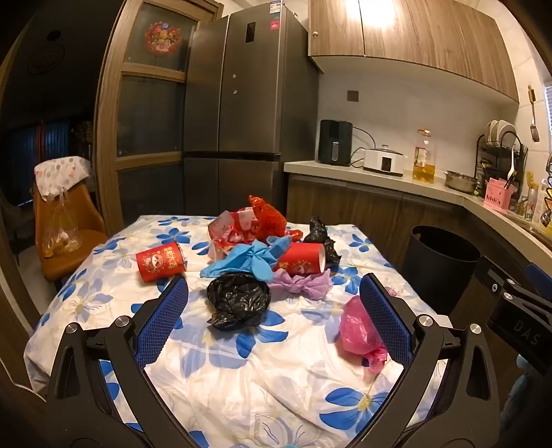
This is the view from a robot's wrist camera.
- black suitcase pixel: can't see any black suitcase
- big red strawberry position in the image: big red strawberry not found
- distance the spot at (291, 93) to the spot at (420, 177) (m): 0.930
- the flowered bench at (242, 372) or the spot at (186, 74) nearer camera: flowered bench at (242, 372)
- lens-to-purple bag at (304, 284) distance (m): 0.340
- pixel of the crumpled black bag: (238, 302)
